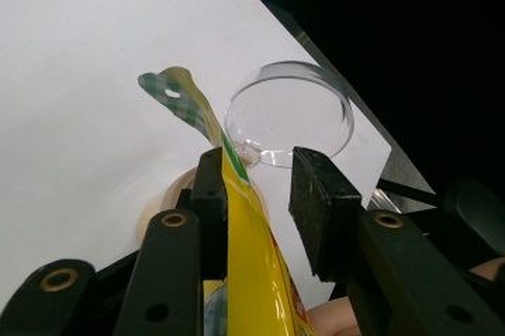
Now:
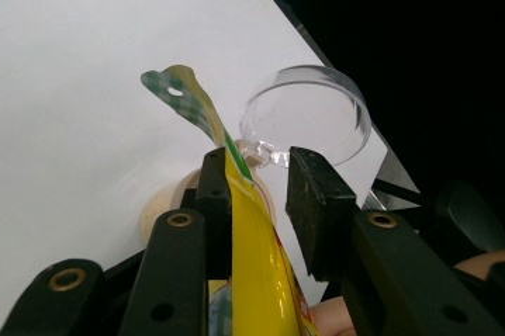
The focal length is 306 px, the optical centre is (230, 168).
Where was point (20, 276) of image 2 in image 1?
[18, 284]
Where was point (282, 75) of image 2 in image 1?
[265, 70]
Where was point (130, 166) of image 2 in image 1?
[126, 173]
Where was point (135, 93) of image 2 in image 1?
[131, 102]
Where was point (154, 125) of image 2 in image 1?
[150, 132]
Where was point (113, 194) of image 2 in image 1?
[110, 201]
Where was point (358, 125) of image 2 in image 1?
[342, 123]
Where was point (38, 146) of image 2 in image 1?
[36, 157]
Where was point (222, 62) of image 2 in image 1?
[218, 68]
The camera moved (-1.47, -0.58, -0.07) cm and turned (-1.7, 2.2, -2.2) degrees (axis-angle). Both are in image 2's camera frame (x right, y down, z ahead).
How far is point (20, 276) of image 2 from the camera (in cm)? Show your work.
Same point in image 1: (18, 284)
Lens distortion: small
Without the rotation = (18, 284) rotated by (1.7, -2.2, 2.2) degrees = (-2, 268)
Shift in x = -2 - 20 = -22 px
Pixels from centre = -2 - 230 = -232 px
Depth = (focal length * move right - pixels from centre * move ahead) / shift = (306 * (-1.47) - (-232) * (-0.07)) / (-22) = (-449.82 - 16.24) / (-22) = -466.06 / (-22) = 21.2 cm
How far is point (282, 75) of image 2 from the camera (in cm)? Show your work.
Same point in image 1: (265, 70)
Lens distortion: small
Without the rotation = (265, 70) rotated by (1.7, -2.2, 2.2) degrees = (257, 62)
Shift in x = 257 - 282 = -25 px
Pixels from centre = 257 - 230 = 27 px
Depth = (focal length * move right - pixels from centre * move ahead) / shift = (306 * (-1.47) - 27 * (-0.07)) / (-25) = (-449.82 - (-1.89)) / (-25) = -447.93 / (-25) = 17.9 cm
